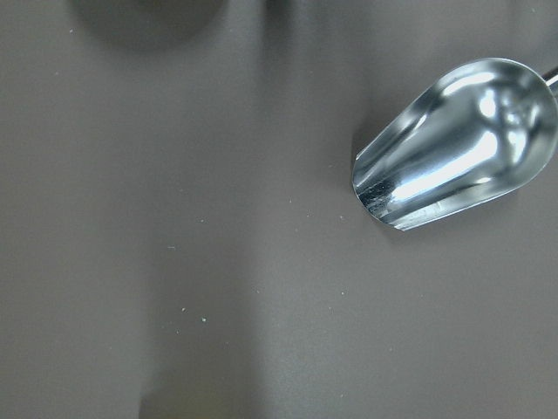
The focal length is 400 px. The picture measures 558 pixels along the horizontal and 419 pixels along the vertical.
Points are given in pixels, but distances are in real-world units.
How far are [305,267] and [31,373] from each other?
0.248 metres

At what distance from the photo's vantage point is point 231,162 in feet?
1.084

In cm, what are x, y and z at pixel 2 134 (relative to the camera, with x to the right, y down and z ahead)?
(-23.0, -6.1, 33.3)

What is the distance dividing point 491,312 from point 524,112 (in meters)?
0.159

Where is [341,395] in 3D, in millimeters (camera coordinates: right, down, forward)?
(51, 156, 336)

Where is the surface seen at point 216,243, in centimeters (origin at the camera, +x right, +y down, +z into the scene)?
(-5.2, 3.0, 33.3)

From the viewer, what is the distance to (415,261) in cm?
33.0

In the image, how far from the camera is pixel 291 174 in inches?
12.98

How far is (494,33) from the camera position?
1.056 feet

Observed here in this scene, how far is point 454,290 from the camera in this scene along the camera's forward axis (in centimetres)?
33.0

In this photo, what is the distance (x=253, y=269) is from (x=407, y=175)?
0.143 m

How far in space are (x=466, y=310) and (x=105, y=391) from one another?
30.8cm

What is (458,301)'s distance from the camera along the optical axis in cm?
33.0

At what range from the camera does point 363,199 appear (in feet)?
1.061

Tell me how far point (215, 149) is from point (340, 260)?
0.449 ft

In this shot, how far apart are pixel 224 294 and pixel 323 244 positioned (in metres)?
0.092

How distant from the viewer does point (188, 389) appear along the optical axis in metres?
0.338

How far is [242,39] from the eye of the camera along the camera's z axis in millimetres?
327
